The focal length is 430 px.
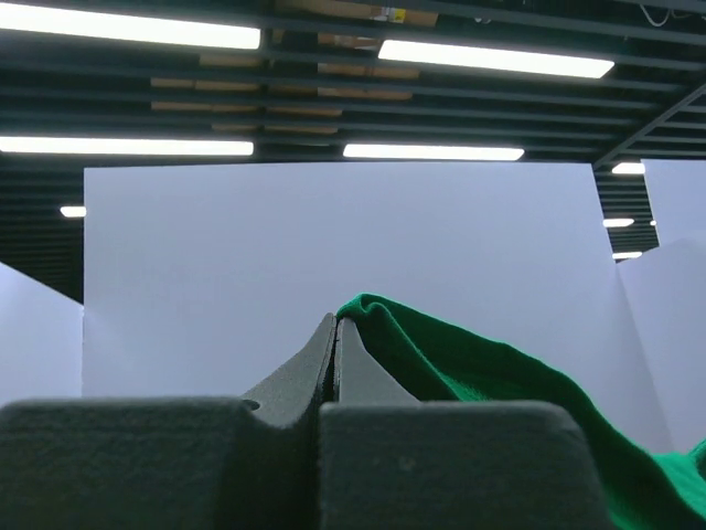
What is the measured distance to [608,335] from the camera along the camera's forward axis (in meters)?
1.002

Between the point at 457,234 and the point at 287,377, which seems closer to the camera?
the point at 287,377

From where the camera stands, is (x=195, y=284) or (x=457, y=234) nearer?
(x=195, y=284)

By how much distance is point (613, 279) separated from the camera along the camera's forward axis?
3.433ft

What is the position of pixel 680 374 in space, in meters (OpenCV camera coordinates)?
(0.713, 0.230, 0.939)

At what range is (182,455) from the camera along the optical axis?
0.103 feet

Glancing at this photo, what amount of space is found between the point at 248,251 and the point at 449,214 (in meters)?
0.460

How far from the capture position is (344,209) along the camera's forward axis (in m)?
0.946

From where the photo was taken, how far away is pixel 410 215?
97.7cm

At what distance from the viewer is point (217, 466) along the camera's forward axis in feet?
0.110

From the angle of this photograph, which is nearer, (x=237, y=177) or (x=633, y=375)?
(x=237, y=177)

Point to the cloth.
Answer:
[462, 359]

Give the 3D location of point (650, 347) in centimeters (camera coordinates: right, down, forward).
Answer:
(69.1, 18.1, 100.3)

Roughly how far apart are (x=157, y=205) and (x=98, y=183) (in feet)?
0.394

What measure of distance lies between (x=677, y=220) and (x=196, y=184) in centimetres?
103.1

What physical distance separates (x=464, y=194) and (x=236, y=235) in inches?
20.98

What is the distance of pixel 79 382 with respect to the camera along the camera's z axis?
29.70 inches

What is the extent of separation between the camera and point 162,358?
78.8 cm
